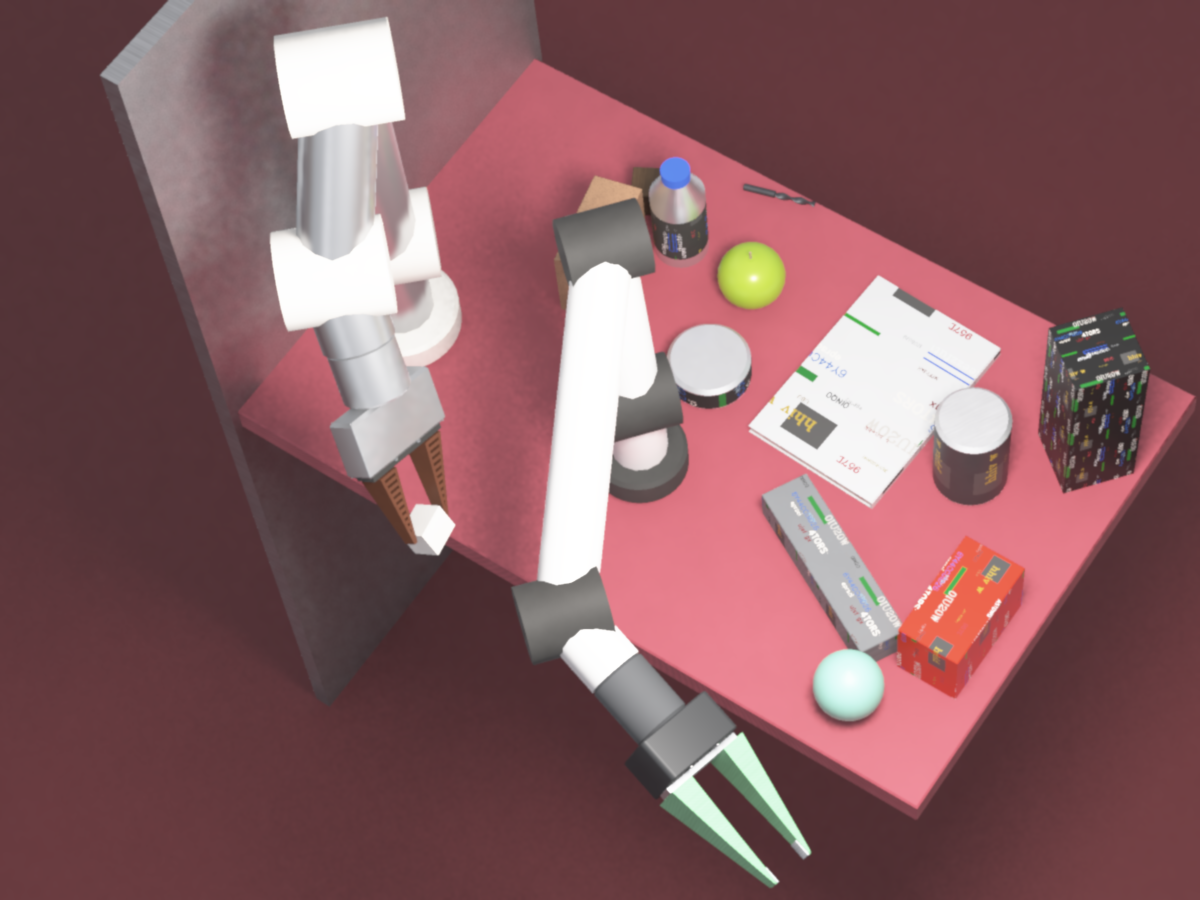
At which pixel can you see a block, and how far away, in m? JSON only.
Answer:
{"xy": [430, 529], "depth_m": 2.852}

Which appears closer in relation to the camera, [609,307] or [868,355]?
[609,307]

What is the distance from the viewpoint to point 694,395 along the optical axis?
3065 mm

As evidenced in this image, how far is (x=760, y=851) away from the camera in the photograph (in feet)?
11.716

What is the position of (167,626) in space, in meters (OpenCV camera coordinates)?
(-0.533, 0.218, 3.777)

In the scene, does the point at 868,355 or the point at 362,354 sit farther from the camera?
the point at 868,355

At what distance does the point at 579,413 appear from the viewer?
277.2 centimetres

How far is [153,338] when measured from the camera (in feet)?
13.103

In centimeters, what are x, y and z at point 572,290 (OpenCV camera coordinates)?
(-2.5, -14.6, 281.0)

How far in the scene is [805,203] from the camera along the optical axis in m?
3.201

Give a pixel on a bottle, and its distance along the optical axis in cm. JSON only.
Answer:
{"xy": [679, 215], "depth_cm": 309.5}

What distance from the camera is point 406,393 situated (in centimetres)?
281.8

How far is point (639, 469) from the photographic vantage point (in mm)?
3016

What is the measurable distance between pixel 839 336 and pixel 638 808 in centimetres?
76.2

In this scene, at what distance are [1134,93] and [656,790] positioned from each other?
5.567 feet

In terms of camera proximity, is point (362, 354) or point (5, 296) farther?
point (5, 296)

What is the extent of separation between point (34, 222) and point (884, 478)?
1.535m

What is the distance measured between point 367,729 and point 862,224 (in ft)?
3.089

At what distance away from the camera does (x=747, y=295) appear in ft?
10.171
